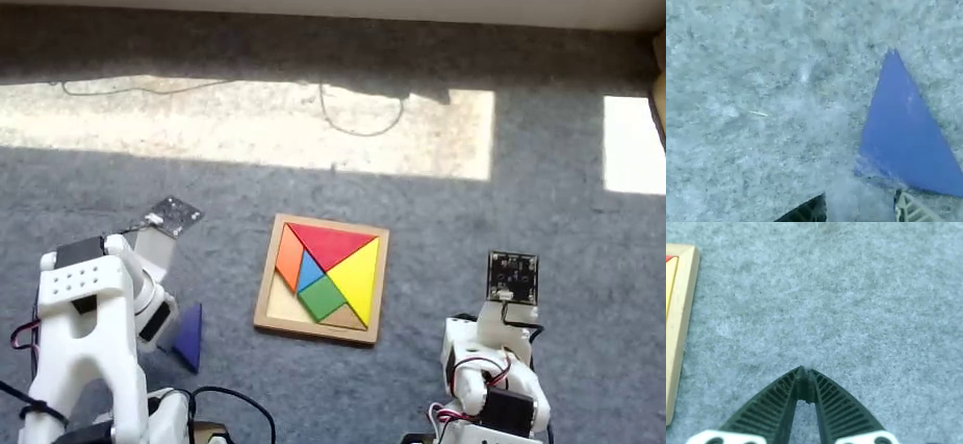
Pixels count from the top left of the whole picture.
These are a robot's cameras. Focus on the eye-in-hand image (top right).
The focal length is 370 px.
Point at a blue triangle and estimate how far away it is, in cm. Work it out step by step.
Pixel: (906, 138)
Opposite edges: (857, 162), (936, 121)
Size in the image = sqrt((936 - 857)**2 + (162 - 121)**2) = 89 px
Physical size ~ 3.3 cm
Distance from the camera = focal length * physical size / size in the image = 370 * 3.3 / 89 = 13.7 cm
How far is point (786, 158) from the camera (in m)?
0.14
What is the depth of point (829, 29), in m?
0.12
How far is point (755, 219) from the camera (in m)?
0.15
